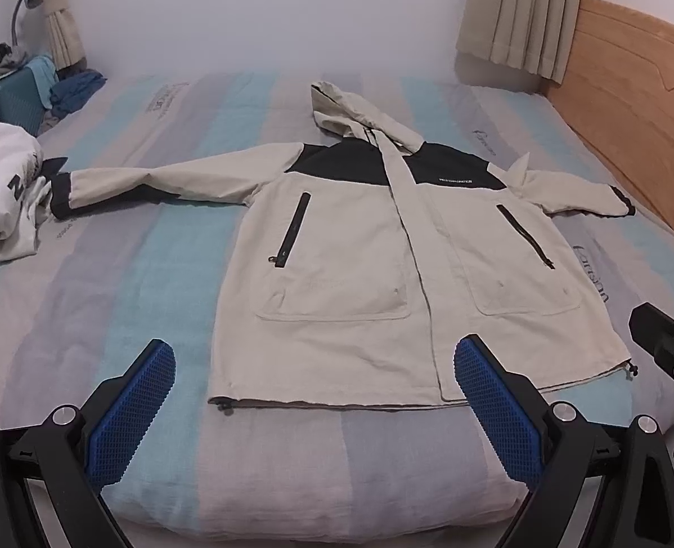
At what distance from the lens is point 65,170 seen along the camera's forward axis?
0.656 metres

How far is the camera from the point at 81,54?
36.03 inches

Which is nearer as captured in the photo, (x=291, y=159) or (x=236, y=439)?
(x=236, y=439)

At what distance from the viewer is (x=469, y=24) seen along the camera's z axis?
960mm

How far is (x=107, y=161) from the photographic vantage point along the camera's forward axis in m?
0.690

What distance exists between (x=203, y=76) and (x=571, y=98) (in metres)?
1.421

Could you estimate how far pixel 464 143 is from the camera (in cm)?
88.7

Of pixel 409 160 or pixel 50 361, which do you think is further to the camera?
pixel 409 160

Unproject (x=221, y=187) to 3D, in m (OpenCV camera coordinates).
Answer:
(-0.203, -0.152, 0.578)

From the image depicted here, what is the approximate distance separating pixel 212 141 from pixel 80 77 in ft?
2.765

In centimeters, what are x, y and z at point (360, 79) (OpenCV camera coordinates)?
(9.4, -68.2, 109.4)

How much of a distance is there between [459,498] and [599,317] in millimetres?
349

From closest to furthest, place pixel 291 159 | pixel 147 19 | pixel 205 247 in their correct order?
pixel 205 247 < pixel 291 159 < pixel 147 19

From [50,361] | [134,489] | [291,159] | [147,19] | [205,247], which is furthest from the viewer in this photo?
[147,19]

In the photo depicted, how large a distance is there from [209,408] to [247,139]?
66.9 centimetres

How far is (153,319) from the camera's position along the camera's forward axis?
400 millimetres

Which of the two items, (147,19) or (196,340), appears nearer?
(196,340)

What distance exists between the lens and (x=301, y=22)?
1.019m

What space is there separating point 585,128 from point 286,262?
1206mm

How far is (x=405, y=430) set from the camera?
0.336 metres

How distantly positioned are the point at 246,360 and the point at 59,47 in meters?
1.410

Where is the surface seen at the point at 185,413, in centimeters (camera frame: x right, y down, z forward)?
(-15.6, 15.0, 32.2)

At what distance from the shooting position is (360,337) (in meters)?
0.407
